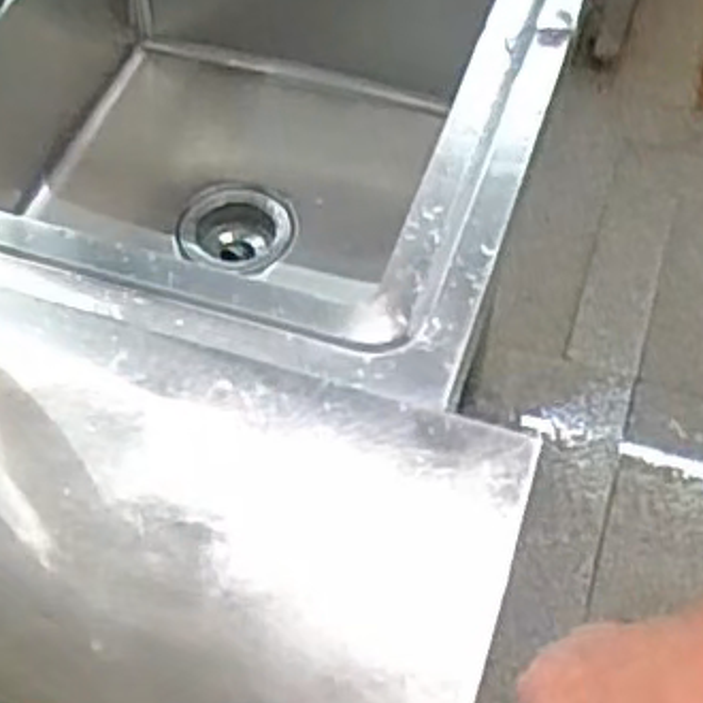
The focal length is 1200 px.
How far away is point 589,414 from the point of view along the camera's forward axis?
1620 millimetres

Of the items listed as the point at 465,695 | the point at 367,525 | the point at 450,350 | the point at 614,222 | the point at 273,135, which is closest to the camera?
the point at 465,695

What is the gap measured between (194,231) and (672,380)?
2.690ft

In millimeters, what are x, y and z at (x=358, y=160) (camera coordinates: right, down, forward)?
(7, -190, 1181)

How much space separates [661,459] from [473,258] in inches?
33.05

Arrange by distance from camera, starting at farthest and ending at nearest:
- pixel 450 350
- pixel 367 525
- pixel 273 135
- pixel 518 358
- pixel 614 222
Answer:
pixel 614 222 > pixel 518 358 > pixel 273 135 > pixel 450 350 > pixel 367 525

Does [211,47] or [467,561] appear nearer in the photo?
[467,561]

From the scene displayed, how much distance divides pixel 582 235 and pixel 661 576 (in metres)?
0.56

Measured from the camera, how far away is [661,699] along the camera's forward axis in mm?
479

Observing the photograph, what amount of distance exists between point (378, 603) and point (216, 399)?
159mm

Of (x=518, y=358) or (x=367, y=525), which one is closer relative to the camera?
(x=367, y=525)

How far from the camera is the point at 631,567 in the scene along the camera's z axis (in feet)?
4.88

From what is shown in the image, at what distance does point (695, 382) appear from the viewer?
5.511 feet

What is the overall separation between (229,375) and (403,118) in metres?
0.50

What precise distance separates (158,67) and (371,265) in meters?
0.32

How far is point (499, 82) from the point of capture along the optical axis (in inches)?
37.65

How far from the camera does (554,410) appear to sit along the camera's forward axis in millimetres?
1612

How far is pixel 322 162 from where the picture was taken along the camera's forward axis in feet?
3.90

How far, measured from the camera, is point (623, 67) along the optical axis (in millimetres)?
2020

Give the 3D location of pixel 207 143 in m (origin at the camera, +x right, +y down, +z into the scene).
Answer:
(-0.148, -0.214, 1.211)

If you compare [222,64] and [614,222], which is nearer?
[222,64]

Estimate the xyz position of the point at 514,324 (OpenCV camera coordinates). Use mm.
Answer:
(225, -39, 1692)

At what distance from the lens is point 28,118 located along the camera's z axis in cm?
131.8
